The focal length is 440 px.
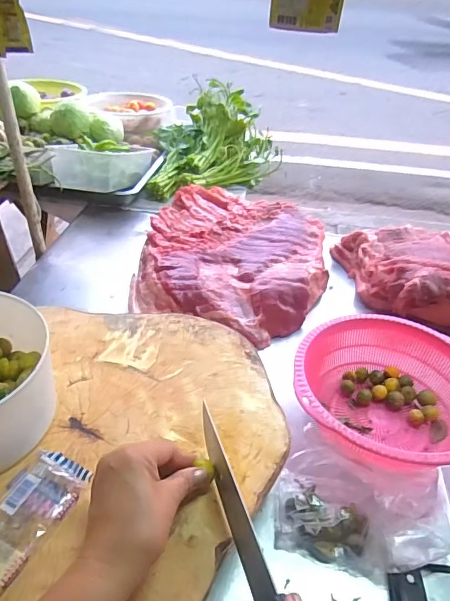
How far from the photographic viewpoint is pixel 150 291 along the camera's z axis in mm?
720

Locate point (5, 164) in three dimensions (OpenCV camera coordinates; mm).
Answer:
(-380, -236, 769)

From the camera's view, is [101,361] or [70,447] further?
[101,361]

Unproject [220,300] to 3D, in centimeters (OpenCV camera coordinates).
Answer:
(-0.8, 0.0, 70.8)

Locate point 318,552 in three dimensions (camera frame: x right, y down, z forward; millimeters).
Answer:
(98, 263, 464)

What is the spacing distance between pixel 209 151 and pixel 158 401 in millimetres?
779

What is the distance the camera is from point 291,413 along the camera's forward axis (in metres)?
0.596

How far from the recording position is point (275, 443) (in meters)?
0.457

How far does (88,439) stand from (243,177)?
82.2cm

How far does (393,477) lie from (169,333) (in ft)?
1.032

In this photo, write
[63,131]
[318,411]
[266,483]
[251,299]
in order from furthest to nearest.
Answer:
[63,131]
[251,299]
[318,411]
[266,483]

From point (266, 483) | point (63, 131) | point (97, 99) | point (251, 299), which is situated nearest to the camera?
point (266, 483)

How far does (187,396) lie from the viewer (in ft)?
1.631

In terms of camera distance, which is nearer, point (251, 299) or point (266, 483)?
point (266, 483)

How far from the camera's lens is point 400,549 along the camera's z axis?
18.10 inches

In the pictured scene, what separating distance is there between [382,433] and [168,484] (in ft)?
1.100

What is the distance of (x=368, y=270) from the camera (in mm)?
795

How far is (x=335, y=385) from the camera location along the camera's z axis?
628 mm

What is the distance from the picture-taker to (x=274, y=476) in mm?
434

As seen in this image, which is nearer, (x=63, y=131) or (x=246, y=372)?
(x=246, y=372)

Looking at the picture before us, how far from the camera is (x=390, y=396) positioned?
24.00 inches

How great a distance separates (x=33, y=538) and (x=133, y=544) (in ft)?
0.373

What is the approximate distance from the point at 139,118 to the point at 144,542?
1.198m
